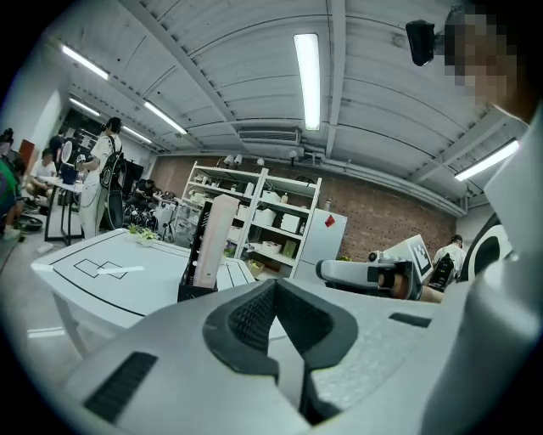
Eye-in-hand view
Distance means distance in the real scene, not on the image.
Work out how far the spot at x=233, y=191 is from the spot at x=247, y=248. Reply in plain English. Somewhere around 1.13 m.
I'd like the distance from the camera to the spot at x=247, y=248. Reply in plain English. The spot at x=247, y=248 sits about 2.13 m away.
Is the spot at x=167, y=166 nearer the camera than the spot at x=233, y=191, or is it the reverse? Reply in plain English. That's the spot at x=233, y=191.
